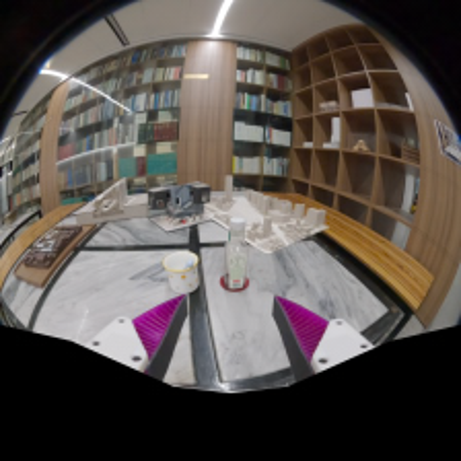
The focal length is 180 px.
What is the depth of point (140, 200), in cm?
110.1
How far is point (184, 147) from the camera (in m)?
2.204
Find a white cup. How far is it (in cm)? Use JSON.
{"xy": [182, 266], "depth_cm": 47.3}
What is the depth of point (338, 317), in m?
0.382
